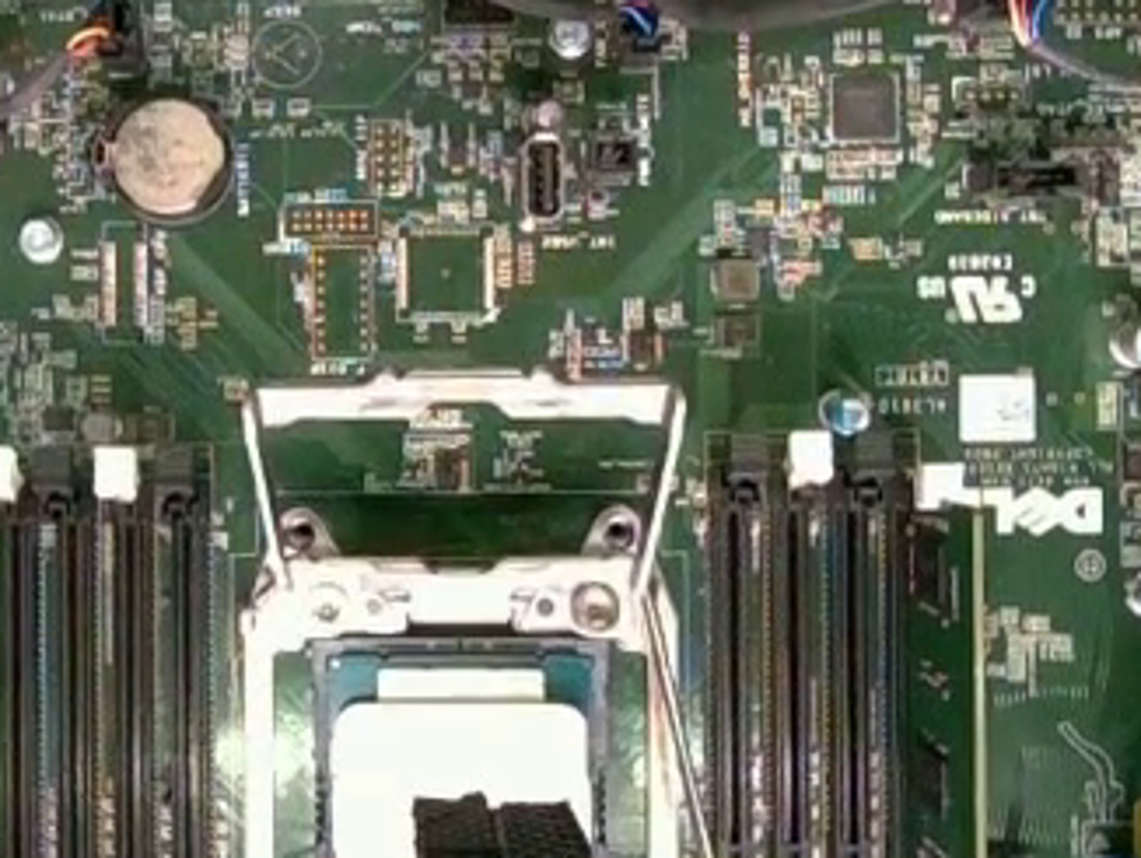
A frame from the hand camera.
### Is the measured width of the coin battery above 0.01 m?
Yes

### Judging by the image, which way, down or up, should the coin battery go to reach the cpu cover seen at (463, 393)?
Down

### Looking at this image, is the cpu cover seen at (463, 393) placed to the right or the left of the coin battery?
Right

